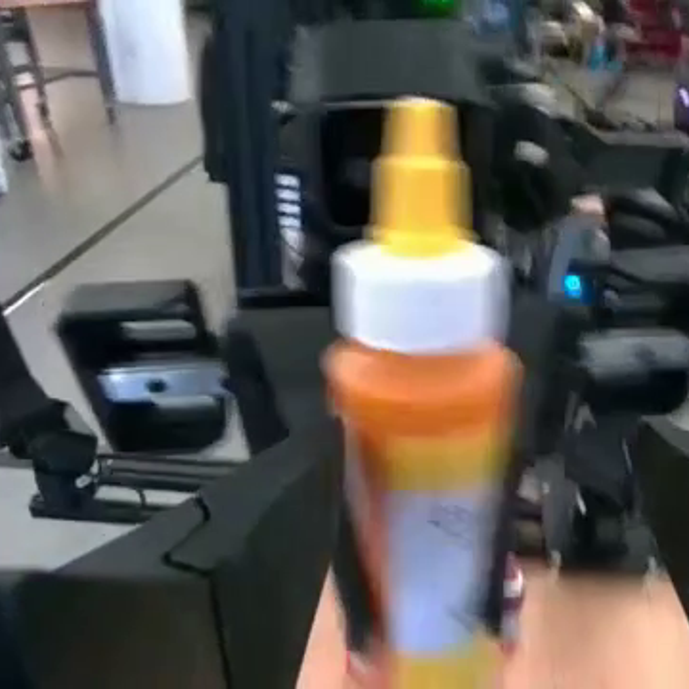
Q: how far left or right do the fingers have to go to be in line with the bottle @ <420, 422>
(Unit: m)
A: 0.014m to the left.
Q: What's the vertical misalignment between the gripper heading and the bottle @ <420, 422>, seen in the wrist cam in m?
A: 0.003m up.
